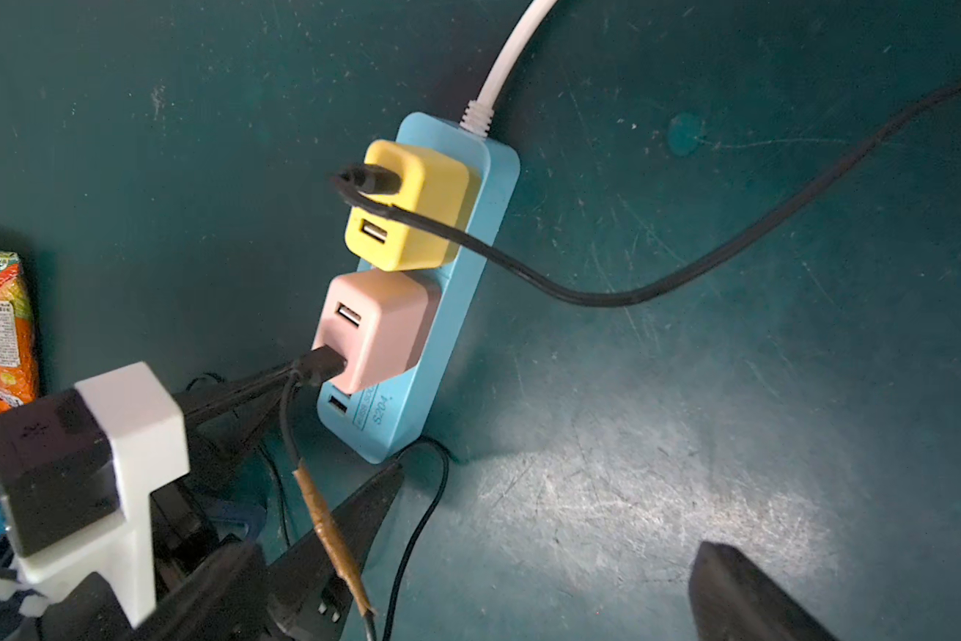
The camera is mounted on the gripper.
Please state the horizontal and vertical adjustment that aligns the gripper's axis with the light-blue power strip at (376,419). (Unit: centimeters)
4.5 left; 7.7 down
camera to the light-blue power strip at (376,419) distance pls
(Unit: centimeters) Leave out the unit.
25.3
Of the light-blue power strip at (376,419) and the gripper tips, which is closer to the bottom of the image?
The gripper tips.
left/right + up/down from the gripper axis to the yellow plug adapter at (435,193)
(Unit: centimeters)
1.2 left; 3.6 up
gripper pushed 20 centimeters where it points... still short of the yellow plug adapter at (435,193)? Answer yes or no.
No.
